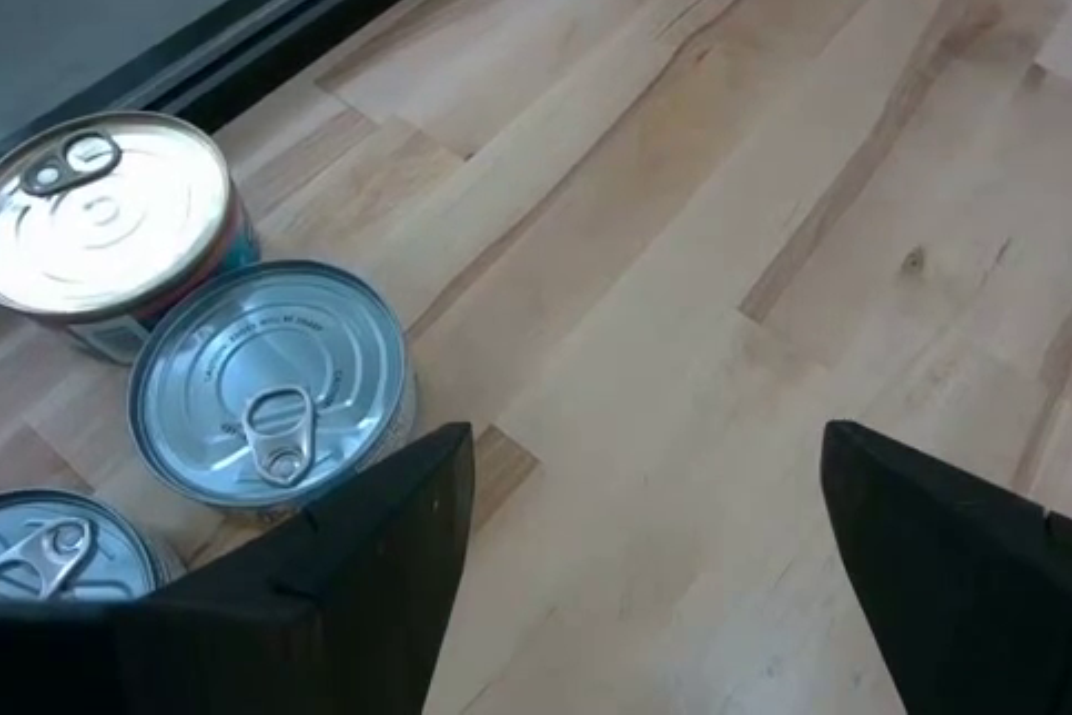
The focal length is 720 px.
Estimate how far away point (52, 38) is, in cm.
33.4
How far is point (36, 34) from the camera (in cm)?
33.5
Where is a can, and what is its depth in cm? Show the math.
Pixel: (271, 380)
Opposite edges: (141, 449), (395, 322)
Apparent span = √((395 − 141)² + (449 − 322)²) = 284 px
Actual span ≈ 8.3 cm
Distance from the camera = focal length × actual span ÷ apparent span = 720 × 8.3 ÷ 284 = 21.0 cm
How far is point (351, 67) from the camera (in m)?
0.338
